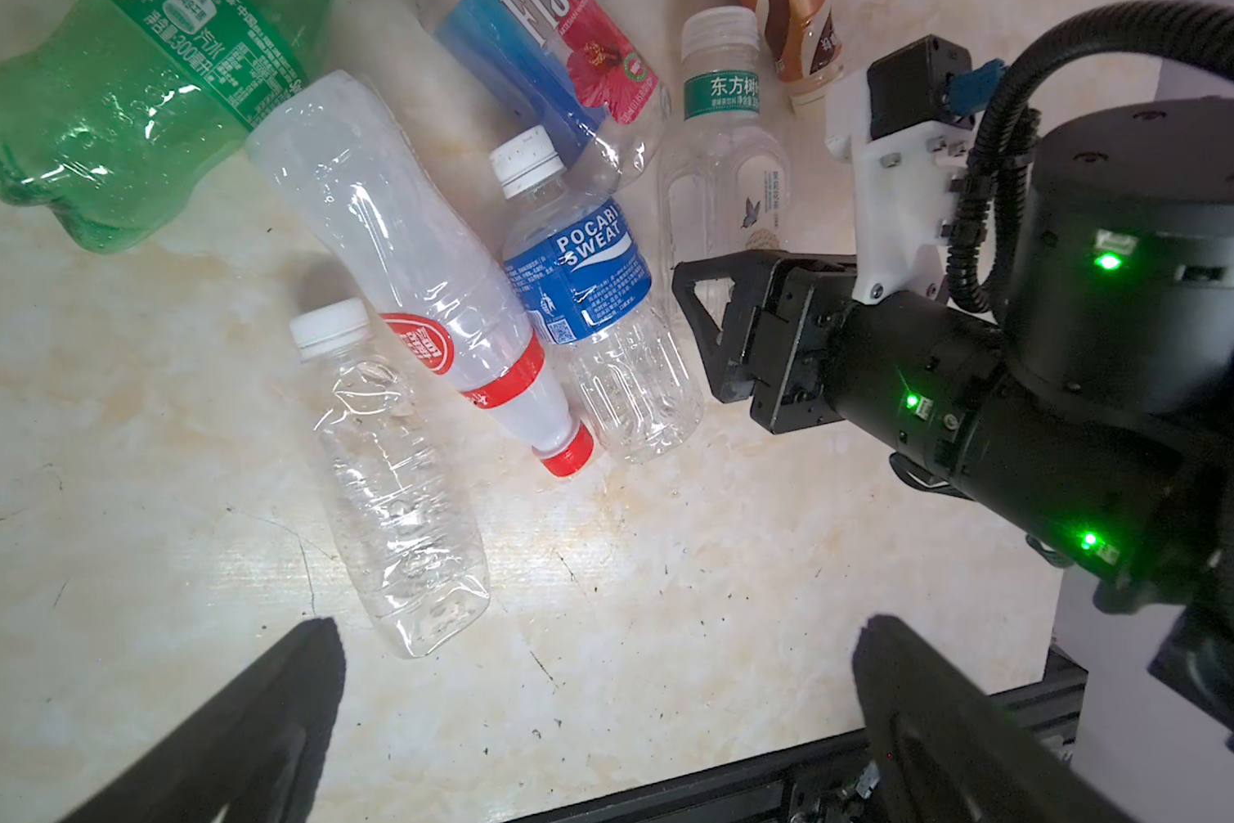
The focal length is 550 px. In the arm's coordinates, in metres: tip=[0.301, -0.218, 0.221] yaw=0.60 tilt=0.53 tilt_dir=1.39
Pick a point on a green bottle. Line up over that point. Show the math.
Green bottle: at (103, 120)
Going straight down, the gripper lands at: (433, 405)
Gap right in the image ≈ -0.111 m
Gap up in the image ≈ 0.110 m
Image right, in the arm's axes = (cos(yaw), sin(yaw)) = (cos(0.60), sin(0.60)) = (0.825, 0.565)
Image up, in the arm's axes = (-sin(yaw), cos(yaw)) = (-0.565, 0.825)
Move = gap right × image right + gap up × image up = -0.111 × (0.825, 0.565) + 0.110 × (-0.565, 0.825) = (-0.154, 0.028) m
New position = tip + move = (0.301, -0.218) + (-0.154, 0.028) = (0.147, -0.190) m
Length of the move = √((-0.154)² + 0.028²) = 0.157 m
Lined up before the move (within 0.02 m)? 0.157 ≥ 0.02, so no
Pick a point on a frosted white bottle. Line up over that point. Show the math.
Frosted white bottle: at (724, 177)
Going straight down, the gripper lands at: (433, 405)
Gap right in the image ≈ 0.136 m
Gap up in the image ≈ 0.108 m
Image right, in the arm's axes = (cos(yaw), sin(yaw)) = (cos(0.60), sin(0.60)) = (0.825, 0.565)
Image up, in the arm's axes = (-sin(yaw), cos(yaw)) = (-0.565, 0.825)
Move = gap right × image right + gap up × image up = 0.136 × (0.825, 0.565) + 0.108 × (-0.565, 0.825) = (0.051, 0.166) m
New position = tip + move = (0.301, -0.218) + (0.051, 0.166) = (0.352, -0.052) m
Length of the move = √(0.051² + 0.166²) = 0.174 m
Lined up before the move (within 0.02 m)? 0.174 ≥ 0.02, so no
